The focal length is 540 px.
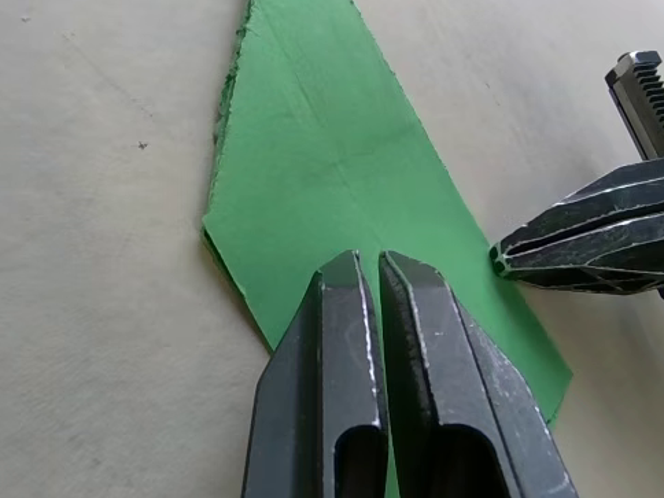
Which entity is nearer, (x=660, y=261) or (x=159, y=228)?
(x=159, y=228)

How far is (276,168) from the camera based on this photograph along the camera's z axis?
0.347 feet

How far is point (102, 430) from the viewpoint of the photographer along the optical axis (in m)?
0.073

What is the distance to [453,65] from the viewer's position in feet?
0.530

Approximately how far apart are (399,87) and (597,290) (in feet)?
0.245

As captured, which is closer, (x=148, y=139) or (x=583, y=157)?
(x=148, y=139)

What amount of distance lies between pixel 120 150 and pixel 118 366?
3.5 centimetres

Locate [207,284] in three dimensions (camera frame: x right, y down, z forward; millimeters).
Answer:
(-20, 6, 89)

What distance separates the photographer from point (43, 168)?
0.263ft

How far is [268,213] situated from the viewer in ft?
0.332

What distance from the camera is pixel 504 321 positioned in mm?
133

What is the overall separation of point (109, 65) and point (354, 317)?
0.202 feet

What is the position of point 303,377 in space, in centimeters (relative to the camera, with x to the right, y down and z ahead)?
(-0.3, 1.5, 6.6)

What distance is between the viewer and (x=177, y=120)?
96 millimetres

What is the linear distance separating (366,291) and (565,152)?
0.137m

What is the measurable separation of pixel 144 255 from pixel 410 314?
4.2 centimetres

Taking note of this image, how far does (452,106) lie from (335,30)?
4.2 centimetres

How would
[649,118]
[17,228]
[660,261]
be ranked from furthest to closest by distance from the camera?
1. [649,118]
2. [660,261]
3. [17,228]

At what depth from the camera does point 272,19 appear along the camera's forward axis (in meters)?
0.118

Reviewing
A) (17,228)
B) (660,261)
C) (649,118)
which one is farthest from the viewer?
(649,118)

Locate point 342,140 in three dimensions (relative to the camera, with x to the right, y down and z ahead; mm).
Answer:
(2, -24, 120)

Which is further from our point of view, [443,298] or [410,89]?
[410,89]

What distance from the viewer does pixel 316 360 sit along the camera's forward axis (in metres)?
0.067
